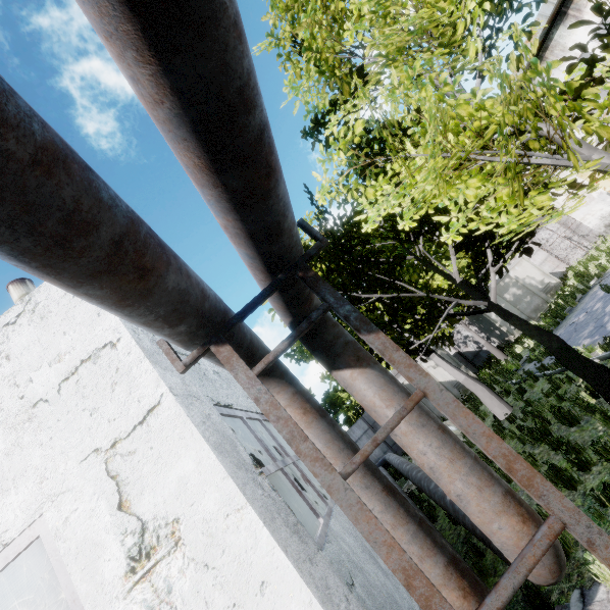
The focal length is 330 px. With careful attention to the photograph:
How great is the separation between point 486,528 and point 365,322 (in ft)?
9.32

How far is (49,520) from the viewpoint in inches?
145

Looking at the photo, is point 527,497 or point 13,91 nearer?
point 13,91

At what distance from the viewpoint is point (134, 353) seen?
4.27 metres

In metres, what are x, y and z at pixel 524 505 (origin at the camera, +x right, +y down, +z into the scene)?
(2.39, 2.18, 3.60)

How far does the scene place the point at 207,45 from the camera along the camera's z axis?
1.26 m

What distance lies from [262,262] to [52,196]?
1633 mm

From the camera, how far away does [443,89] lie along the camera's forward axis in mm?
3341

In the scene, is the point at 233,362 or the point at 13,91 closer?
the point at 13,91

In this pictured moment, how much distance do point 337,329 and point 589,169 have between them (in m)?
3.42

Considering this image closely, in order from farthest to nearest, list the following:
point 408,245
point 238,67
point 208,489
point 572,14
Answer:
point 572,14 → point 408,245 → point 208,489 → point 238,67

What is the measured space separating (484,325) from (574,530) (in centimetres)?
2329

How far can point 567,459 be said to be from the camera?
633 centimetres

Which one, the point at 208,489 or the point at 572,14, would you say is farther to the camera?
the point at 572,14

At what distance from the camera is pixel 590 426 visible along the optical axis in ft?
23.7

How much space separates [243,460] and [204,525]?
37.2 inches

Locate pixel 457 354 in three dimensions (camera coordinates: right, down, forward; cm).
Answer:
(1156, 372, 2481)

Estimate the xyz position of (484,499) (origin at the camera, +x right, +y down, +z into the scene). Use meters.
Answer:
(1.94, 2.10, 3.58)

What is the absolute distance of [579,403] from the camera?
8222 mm

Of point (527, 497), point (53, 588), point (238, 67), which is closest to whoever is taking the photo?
point (238, 67)

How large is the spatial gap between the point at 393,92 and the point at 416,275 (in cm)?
730

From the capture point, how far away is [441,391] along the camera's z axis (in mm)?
2466

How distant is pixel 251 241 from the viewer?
2.46 metres
